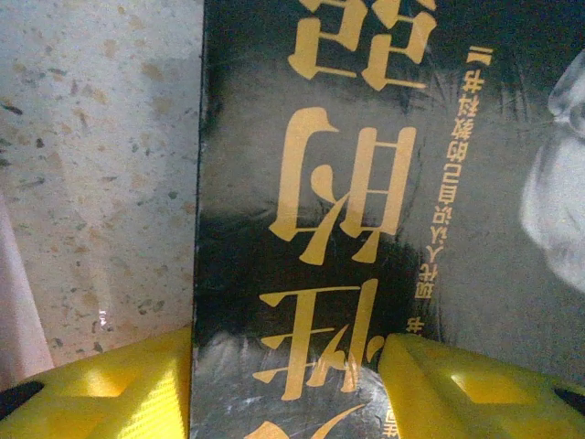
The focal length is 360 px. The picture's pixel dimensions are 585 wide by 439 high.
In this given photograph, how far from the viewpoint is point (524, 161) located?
78mm

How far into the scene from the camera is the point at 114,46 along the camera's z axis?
0.072 meters

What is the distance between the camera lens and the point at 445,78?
0.229ft

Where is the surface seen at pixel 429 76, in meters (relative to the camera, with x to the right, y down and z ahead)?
(0.027, -0.028, 0.069)

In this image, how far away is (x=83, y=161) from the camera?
3.05 inches

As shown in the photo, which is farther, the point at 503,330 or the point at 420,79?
the point at 503,330

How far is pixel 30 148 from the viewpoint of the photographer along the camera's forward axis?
2.94 inches

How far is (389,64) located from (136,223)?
65mm

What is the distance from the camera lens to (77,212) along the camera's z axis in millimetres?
80

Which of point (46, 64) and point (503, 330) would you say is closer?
point (46, 64)

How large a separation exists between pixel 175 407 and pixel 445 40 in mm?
90

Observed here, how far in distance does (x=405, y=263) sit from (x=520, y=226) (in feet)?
0.097

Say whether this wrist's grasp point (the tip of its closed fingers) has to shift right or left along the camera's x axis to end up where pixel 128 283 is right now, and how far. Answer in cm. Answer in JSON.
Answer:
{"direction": "left", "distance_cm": 4.2}

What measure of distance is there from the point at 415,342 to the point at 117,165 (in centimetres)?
7.9

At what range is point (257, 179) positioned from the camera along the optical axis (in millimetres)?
69

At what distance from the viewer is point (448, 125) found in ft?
0.240

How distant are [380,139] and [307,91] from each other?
0.69 inches

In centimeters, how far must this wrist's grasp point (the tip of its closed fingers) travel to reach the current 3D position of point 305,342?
1.3

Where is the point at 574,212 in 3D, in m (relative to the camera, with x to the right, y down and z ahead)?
(0.067, -0.002, 0.084)

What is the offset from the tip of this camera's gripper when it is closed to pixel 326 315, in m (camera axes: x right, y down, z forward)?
(0.006, -0.013, -0.013)

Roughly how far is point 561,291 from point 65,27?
0.424 ft

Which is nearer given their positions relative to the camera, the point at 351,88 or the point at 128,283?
the point at 351,88

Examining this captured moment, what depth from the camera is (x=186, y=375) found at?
79 millimetres

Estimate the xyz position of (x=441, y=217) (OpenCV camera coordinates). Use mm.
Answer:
(33, 0, 79)
